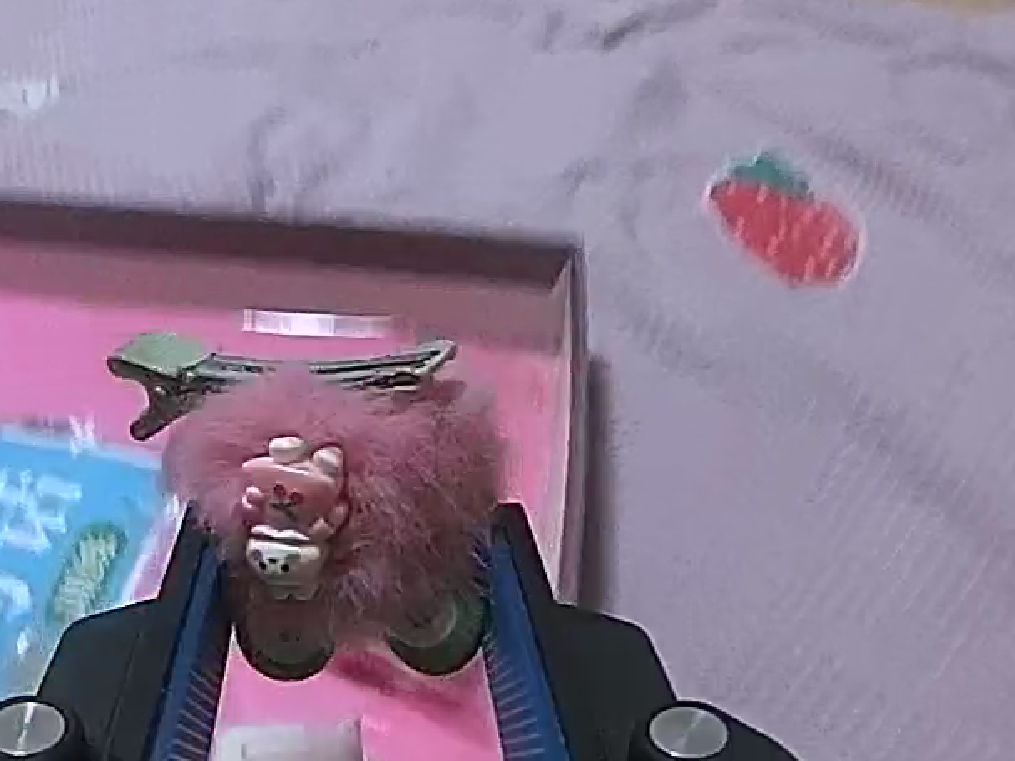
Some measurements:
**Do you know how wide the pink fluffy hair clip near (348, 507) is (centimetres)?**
3.2 centimetres

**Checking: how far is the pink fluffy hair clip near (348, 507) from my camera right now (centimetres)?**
10.7 centimetres

